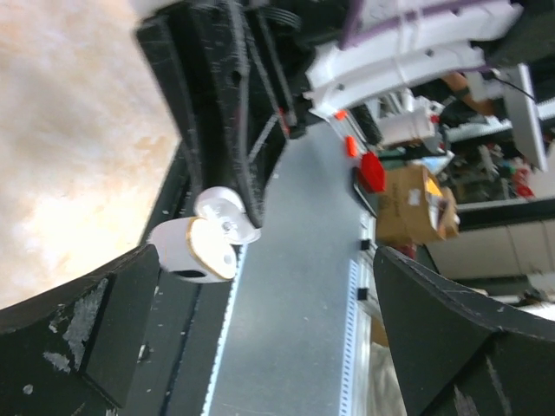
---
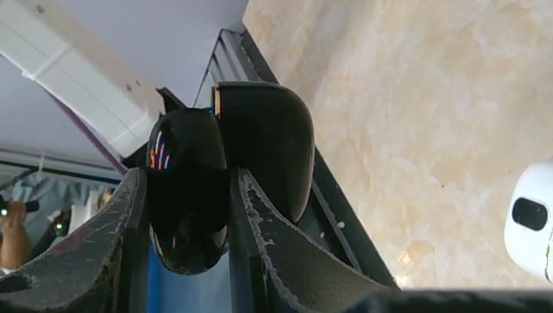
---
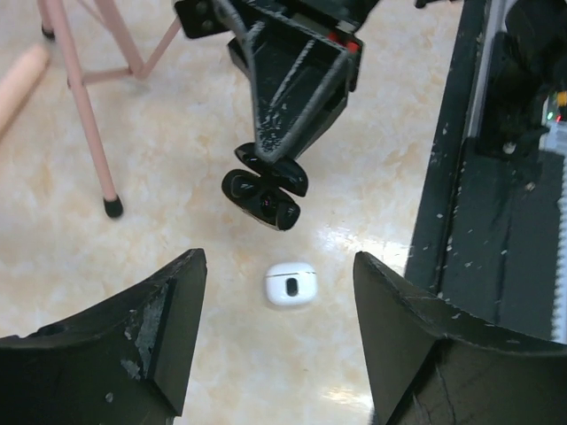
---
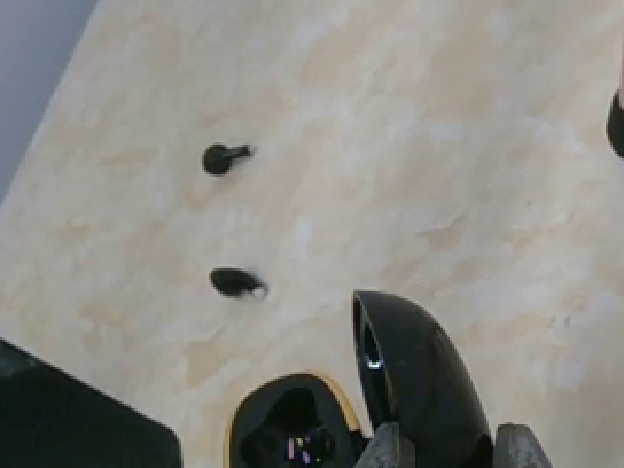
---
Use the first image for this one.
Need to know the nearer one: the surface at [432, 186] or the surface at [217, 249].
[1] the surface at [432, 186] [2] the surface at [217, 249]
2
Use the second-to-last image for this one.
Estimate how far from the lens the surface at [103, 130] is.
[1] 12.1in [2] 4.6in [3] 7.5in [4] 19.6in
4
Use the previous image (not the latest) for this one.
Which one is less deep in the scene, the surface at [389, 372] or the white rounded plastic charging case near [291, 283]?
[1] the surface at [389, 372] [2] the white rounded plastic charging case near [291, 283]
1
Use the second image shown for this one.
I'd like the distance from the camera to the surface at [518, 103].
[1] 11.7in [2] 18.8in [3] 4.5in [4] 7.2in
1
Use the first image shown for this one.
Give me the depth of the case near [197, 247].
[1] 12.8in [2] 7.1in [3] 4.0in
2
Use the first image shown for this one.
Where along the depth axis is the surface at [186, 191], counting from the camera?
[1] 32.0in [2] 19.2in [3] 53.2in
2
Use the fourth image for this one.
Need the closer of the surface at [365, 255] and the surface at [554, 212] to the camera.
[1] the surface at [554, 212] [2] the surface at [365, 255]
1
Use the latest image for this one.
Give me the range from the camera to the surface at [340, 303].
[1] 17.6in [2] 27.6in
1
